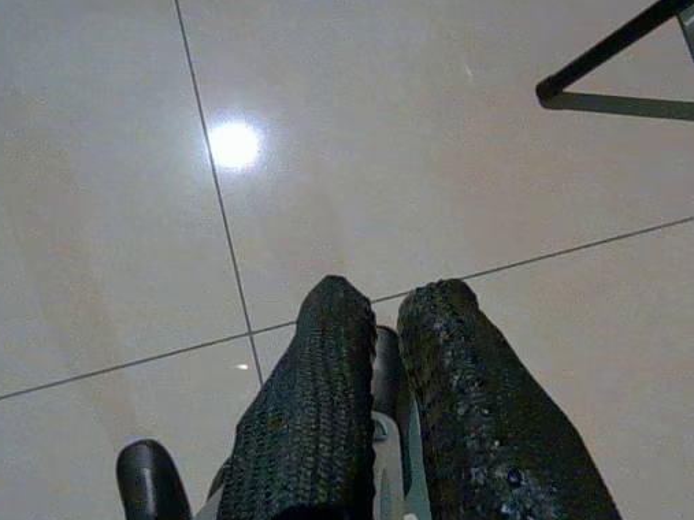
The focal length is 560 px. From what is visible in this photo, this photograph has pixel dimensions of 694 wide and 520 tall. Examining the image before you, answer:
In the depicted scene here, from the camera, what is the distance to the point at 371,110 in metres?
0.70

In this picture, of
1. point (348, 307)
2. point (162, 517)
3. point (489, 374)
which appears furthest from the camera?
point (162, 517)

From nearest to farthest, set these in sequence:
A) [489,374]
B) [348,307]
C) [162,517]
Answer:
[489,374], [348,307], [162,517]

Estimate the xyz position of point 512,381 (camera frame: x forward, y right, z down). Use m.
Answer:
(0.069, 0.021, 0.015)

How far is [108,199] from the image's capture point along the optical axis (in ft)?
2.39

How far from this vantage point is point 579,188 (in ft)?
2.18

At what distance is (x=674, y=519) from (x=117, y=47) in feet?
2.96

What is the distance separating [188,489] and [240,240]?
0.31 meters

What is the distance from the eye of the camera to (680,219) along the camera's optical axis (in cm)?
65.1

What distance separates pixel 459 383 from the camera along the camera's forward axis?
0.229ft

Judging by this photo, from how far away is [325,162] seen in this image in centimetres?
69.8

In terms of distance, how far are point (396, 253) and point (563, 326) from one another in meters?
0.21

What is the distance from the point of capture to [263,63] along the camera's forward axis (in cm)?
72.0

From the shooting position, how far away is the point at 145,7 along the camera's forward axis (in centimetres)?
74.7

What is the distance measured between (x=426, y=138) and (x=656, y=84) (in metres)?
0.29

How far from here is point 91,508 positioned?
68.7 centimetres

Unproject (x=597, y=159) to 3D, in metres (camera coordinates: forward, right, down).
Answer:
(0.666, 0.304, -0.122)

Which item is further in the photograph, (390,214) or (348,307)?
(390,214)

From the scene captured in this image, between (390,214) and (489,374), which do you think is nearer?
(489,374)

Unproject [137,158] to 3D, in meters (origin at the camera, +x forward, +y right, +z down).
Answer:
(0.731, -0.275, -0.134)

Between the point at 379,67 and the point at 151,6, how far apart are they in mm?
325

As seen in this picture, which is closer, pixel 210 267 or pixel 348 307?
pixel 348 307

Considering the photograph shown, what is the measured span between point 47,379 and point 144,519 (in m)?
0.22
